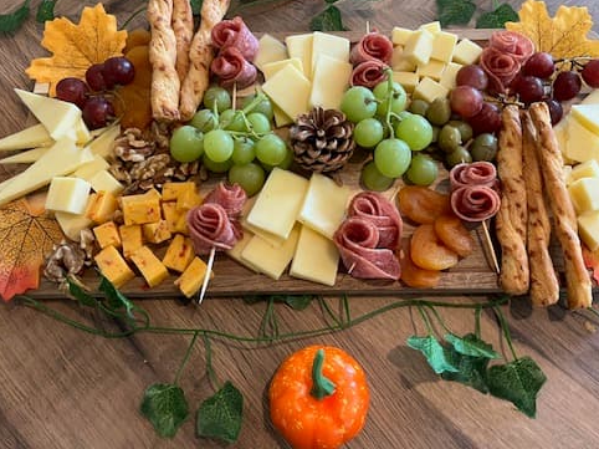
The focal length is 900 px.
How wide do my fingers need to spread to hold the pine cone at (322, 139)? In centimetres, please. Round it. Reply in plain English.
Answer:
The span of the pine cone at (322, 139) from edge to edge is 5 cm.
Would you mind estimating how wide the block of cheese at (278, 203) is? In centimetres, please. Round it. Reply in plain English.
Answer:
Side to side, the width of the block of cheese at (278, 203) is about 3 cm.
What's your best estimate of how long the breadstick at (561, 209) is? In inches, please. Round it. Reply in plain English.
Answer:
From one end to the other, the breadstick at (561, 209) is roughly 6 in.
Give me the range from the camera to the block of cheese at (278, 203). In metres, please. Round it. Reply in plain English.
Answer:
Seen from the camera, the block of cheese at (278, 203) lies at a depth of 0.67 m.
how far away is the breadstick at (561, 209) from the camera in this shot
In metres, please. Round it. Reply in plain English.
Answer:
Relative to the camera, the breadstick at (561, 209) sits at a depth of 0.65 m.
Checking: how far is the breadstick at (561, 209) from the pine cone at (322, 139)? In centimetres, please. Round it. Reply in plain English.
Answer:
A string stretched from the breadstick at (561, 209) to the pine cone at (322, 139) would measure 18 cm.
